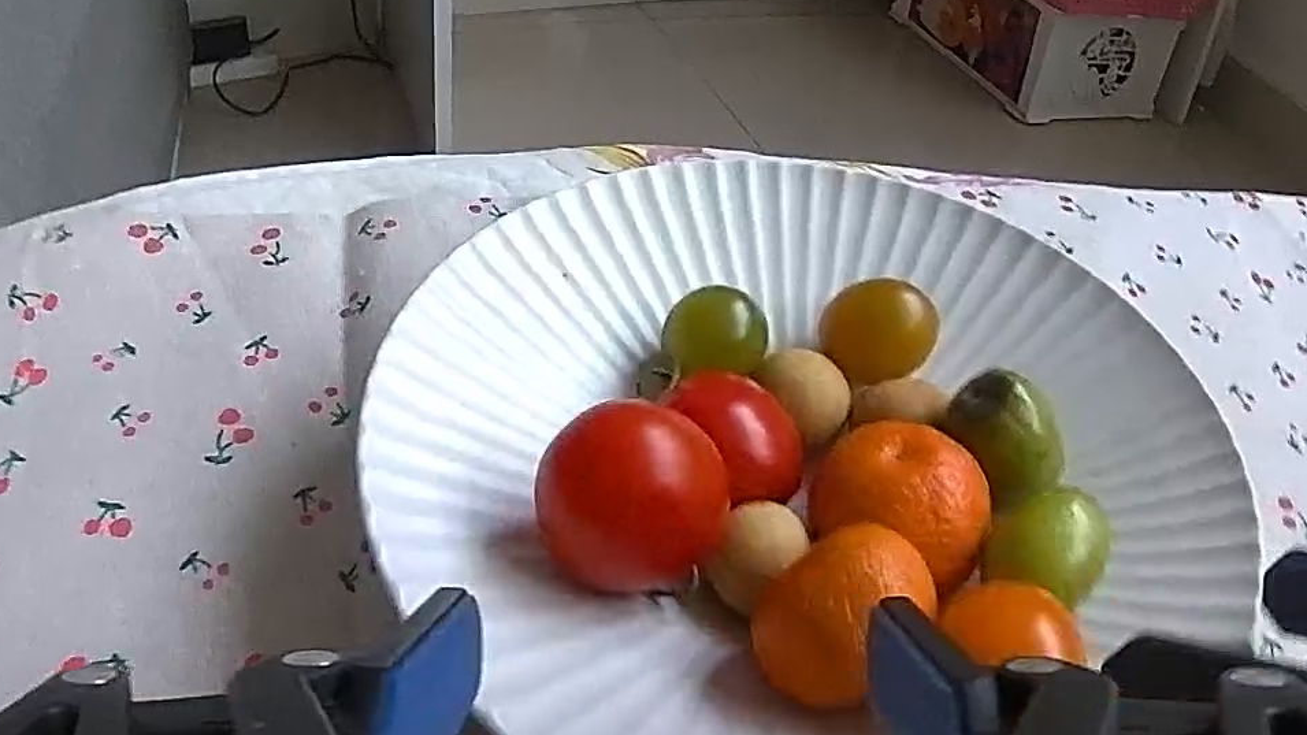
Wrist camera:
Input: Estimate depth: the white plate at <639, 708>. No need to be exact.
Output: Somewhere near 19 cm.
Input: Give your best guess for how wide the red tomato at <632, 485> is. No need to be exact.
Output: I'd estimate 4 cm.
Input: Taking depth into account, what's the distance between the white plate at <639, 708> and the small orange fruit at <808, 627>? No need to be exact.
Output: Somewhere around 4 cm.
